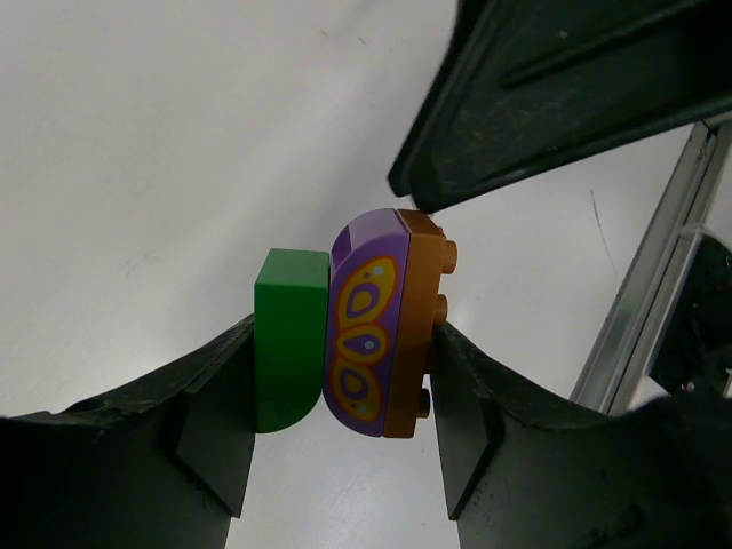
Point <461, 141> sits 4.3 inches from the camera.
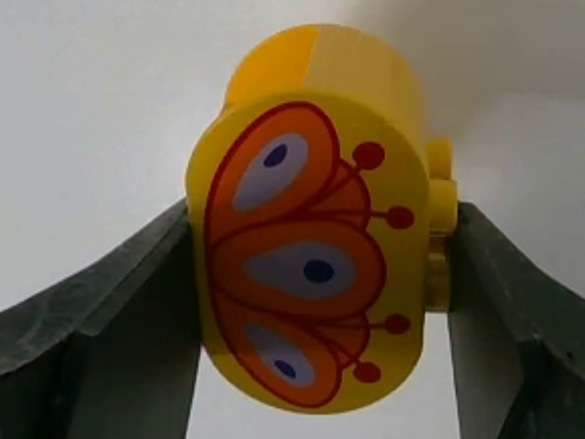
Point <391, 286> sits 5.1 inches from the camera.
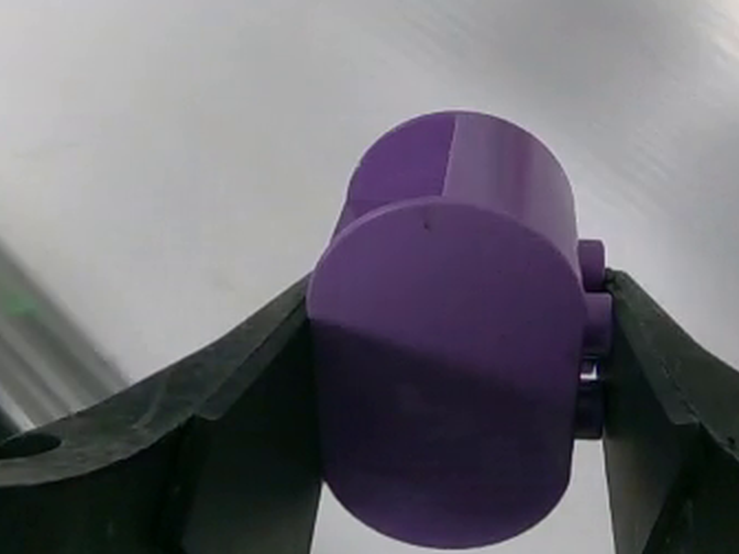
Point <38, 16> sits 17.7 inches from the camera.
